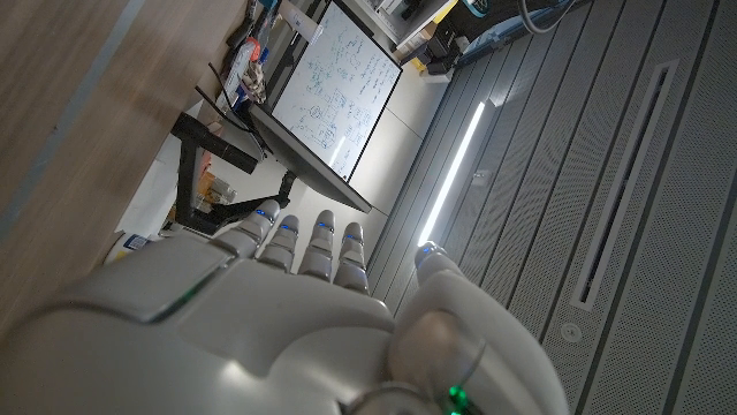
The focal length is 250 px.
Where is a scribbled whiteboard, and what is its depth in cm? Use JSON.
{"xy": [343, 78], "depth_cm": 214.6}
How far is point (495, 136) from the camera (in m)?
2.06
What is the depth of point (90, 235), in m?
0.36
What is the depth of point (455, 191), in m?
2.10
